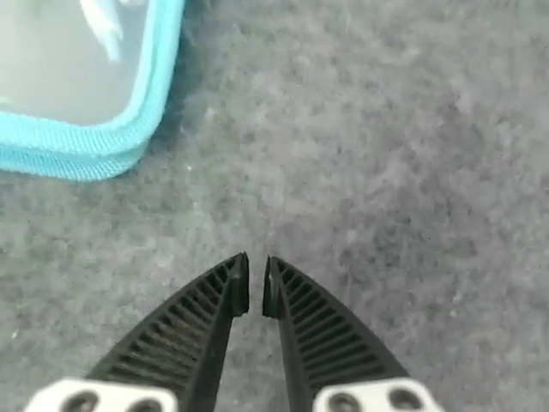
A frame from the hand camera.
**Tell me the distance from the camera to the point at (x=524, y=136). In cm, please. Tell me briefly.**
17.6 cm, roughly.

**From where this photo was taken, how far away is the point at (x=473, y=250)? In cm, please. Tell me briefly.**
16.1 cm, roughly.

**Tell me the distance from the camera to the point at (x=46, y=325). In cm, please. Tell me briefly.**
About 13.7 cm from the camera.

